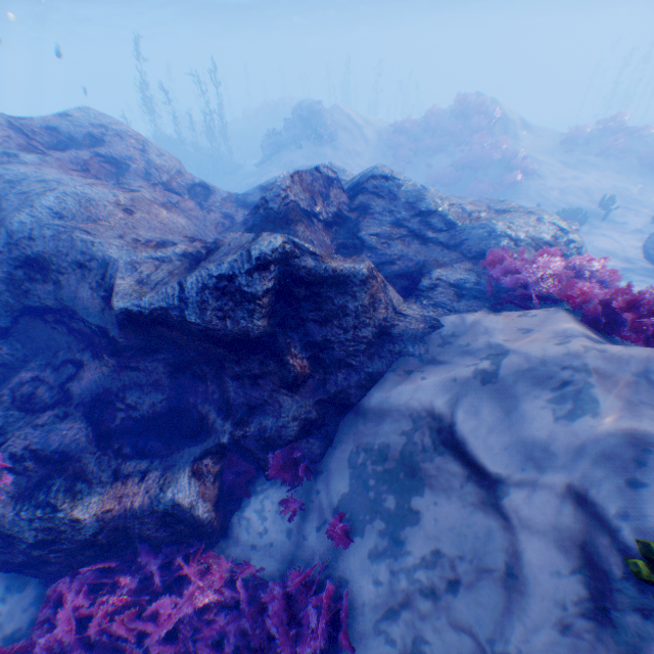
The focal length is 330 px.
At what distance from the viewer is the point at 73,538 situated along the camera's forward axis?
398cm

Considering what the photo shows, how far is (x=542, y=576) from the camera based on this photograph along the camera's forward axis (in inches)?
113

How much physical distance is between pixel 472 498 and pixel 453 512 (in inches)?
10.6

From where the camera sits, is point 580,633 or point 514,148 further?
point 514,148

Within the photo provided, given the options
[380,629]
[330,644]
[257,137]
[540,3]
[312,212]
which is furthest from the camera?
[540,3]

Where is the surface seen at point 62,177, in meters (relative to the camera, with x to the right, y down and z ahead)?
(-5.24, -2.97, 6.48)

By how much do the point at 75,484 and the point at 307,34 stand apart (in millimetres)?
72731

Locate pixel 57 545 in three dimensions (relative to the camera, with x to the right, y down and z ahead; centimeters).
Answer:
(-329, 267, 400)

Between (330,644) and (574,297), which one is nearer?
(330,644)

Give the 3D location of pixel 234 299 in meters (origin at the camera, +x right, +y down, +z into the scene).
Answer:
(-1.18, -0.35, 4.18)

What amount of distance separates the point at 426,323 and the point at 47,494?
5.54m

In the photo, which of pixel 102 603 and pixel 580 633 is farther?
pixel 102 603

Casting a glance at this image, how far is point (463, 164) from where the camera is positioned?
734 inches

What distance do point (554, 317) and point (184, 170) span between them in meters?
10.0

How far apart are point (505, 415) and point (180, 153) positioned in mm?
29854

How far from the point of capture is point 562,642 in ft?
8.74

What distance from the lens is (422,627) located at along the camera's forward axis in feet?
10.9

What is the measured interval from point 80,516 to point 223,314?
2.93 metres

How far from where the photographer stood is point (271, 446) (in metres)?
4.95

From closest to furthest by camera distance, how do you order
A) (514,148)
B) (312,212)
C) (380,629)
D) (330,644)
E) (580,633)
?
(580,633) < (380,629) < (330,644) < (312,212) < (514,148)

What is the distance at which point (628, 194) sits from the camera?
15945 mm

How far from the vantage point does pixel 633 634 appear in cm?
244

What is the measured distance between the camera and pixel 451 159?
1939cm
